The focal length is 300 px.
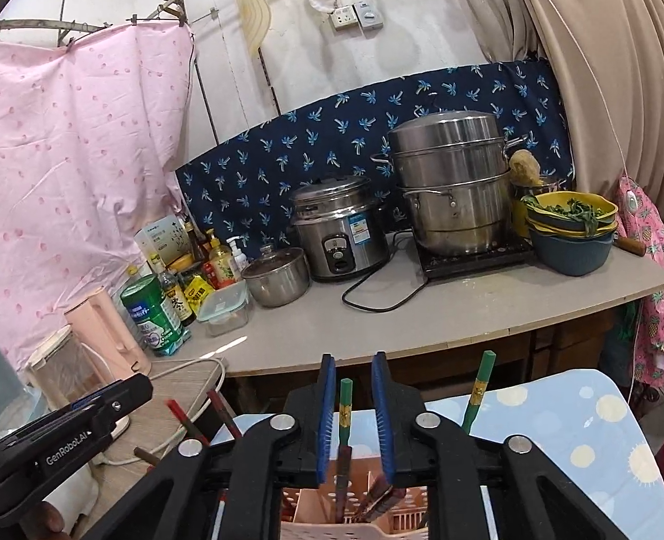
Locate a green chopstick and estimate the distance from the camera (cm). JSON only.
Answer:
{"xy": [344, 425], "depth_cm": 20.5}

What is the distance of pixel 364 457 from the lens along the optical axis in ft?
0.686

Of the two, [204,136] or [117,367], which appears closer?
[117,367]

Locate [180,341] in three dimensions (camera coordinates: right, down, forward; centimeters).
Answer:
(-42.6, 19.3, 74.9)

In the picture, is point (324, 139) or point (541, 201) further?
point (324, 139)

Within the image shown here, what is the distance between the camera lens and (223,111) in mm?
1029

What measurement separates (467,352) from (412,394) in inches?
22.73

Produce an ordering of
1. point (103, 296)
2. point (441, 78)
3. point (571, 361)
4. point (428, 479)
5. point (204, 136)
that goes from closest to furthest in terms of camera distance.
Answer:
point (428, 479)
point (103, 296)
point (571, 361)
point (441, 78)
point (204, 136)

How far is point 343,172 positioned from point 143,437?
916 mm

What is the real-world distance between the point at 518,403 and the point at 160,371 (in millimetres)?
727

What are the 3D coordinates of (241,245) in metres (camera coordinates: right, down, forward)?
(-0.356, -0.100, 1.148)

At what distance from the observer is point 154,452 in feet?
1.175

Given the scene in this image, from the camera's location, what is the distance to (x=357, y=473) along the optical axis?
0.219 meters

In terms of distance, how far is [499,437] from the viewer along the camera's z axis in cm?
29.8

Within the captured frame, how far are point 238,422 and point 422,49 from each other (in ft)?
4.045

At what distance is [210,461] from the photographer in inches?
2.51

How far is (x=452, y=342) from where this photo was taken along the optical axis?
0.472 metres

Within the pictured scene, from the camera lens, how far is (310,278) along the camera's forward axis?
34.14 inches
